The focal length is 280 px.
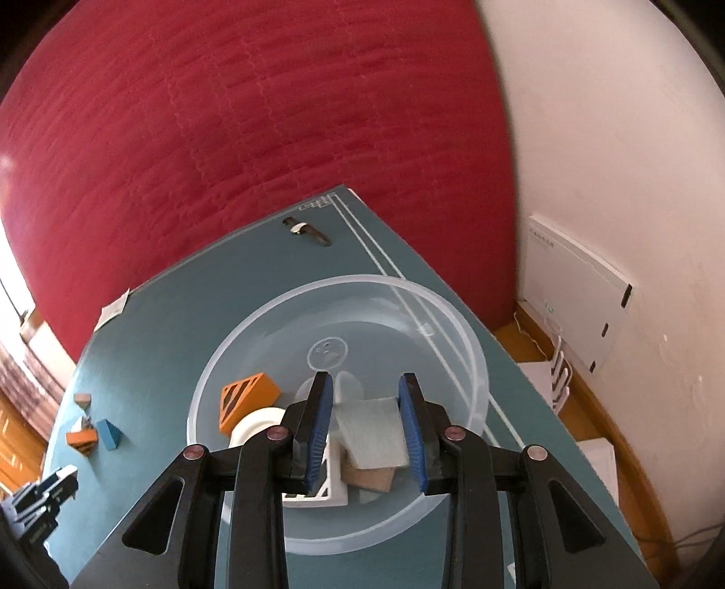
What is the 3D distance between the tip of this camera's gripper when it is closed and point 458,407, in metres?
0.080

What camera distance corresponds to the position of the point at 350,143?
53.6cm

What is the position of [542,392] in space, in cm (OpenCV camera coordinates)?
(58.6, 27.5, 74.9)

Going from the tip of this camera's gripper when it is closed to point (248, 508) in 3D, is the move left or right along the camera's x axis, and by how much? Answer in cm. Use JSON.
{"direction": "left", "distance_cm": 2.7}

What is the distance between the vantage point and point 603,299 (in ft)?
1.620

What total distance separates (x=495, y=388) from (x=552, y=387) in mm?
818

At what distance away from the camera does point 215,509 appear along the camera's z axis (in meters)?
0.056

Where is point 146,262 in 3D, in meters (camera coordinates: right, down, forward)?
(-0.560, -0.120, 0.552)

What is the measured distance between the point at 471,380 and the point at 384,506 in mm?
92

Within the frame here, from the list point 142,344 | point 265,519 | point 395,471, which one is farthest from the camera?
point 142,344

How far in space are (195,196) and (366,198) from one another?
405mm

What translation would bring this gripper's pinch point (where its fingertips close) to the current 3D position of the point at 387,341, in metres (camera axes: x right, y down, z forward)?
(0.019, -0.009, 0.099)

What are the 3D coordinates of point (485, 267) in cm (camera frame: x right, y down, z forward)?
(38.3, -12.8, 81.7)

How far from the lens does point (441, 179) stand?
62.2 centimetres

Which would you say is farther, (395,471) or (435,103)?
(435,103)

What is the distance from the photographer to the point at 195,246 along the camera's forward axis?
0.577m

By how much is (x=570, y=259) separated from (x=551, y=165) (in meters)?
0.251

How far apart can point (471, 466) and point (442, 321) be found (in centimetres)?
14.3

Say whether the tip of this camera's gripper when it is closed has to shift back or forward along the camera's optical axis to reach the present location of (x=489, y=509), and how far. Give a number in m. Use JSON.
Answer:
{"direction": "back", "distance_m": 0.082}

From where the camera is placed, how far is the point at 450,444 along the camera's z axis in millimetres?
73

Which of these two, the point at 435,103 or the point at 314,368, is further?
the point at 435,103

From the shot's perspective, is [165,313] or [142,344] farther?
[165,313]

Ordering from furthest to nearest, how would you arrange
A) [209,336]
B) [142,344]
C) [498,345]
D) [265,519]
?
[142,344] > [209,336] > [498,345] > [265,519]

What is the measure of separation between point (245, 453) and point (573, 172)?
734 mm

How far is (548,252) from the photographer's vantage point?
66.1cm

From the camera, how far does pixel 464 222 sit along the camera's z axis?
70.7 centimetres

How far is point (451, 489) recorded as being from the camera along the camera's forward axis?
0.064m
